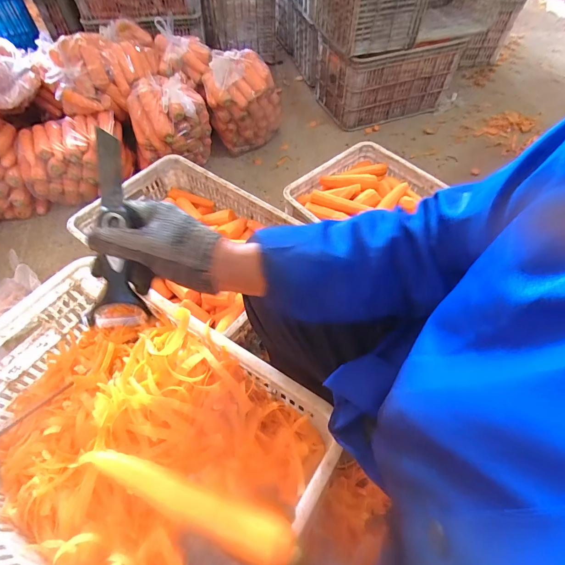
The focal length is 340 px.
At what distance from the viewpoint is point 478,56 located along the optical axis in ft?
5.709

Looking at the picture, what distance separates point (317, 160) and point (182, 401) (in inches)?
44.95

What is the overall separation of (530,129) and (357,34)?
923mm

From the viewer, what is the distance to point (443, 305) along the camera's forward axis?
27.8cm

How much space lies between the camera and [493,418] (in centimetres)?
20.4

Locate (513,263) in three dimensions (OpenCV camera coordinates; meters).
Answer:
(0.140, -0.011, 0.205)

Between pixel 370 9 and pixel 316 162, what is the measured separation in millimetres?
522

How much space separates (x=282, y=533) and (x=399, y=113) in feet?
5.471

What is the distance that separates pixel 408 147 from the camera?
1377mm

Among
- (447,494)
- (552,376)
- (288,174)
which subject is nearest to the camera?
(552,376)

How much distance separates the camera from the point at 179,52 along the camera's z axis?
1332 millimetres

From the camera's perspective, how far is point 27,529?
52.3 cm

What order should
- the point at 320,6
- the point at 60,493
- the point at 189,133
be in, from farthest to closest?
the point at 320,6, the point at 189,133, the point at 60,493

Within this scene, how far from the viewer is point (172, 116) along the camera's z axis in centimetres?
113.8

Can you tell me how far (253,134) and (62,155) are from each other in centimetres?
69.2

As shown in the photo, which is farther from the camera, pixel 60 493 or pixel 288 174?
pixel 288 174

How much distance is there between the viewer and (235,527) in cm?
25.8

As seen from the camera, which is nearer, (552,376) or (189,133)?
(552,376)

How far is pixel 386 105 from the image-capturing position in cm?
146.5

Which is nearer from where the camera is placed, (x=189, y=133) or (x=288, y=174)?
(x=189, y=133)

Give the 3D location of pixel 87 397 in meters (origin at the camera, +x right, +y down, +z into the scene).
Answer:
(-0.352, 0.207, 0.602)

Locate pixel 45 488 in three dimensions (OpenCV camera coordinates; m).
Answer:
(-0.389, 0.339, 0.547)

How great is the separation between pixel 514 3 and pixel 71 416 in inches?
88.75
